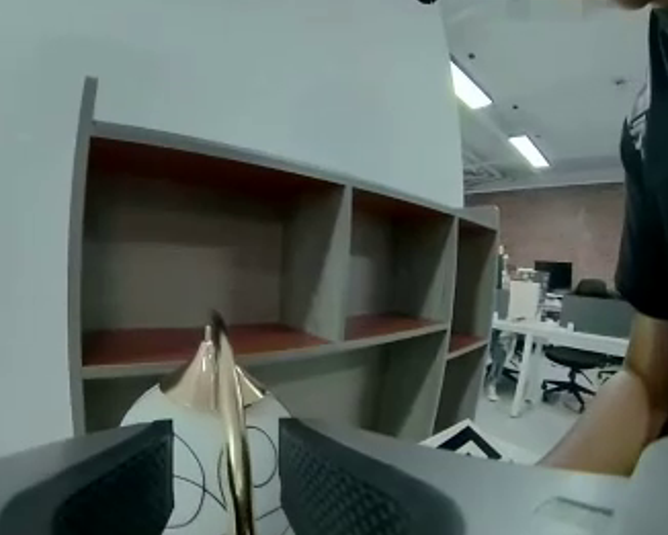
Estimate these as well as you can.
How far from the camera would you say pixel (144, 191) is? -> 33.2 centimeters
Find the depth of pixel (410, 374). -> 64.5 centimeters
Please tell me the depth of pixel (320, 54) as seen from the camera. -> 52.9 centimeters
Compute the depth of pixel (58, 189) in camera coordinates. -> 25.9 centimeters
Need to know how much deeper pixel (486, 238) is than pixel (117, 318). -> 47.2 centimeters
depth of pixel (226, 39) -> 40.1 centimeters
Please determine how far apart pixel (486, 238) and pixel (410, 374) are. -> 38.7 centimeters
